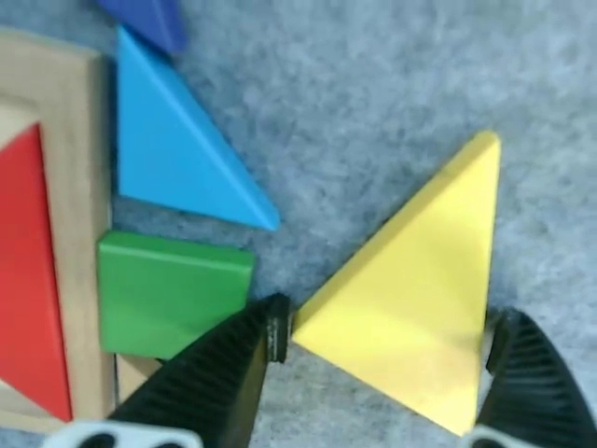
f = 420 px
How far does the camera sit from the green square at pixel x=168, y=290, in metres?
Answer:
That's 0.102 m.
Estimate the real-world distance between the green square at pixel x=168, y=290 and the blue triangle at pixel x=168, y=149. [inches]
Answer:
Around 1.5 in.
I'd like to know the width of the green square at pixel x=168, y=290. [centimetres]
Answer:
Around 3.4 cm across.
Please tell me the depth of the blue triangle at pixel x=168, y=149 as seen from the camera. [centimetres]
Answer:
That's 8.3 cm.
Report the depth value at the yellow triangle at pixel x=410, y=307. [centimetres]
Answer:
Somewhere near 10.0 cm.
